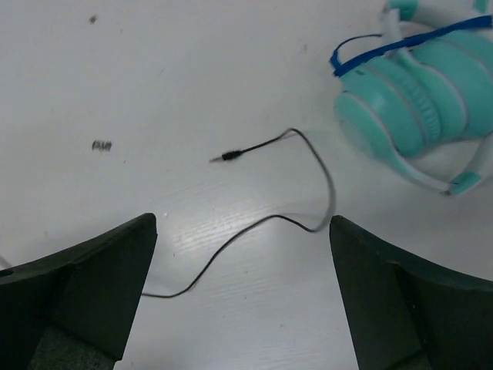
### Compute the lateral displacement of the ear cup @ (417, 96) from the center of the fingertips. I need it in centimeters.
12.3 cm right

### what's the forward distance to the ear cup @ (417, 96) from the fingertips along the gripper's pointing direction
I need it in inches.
approximately 4.2 in

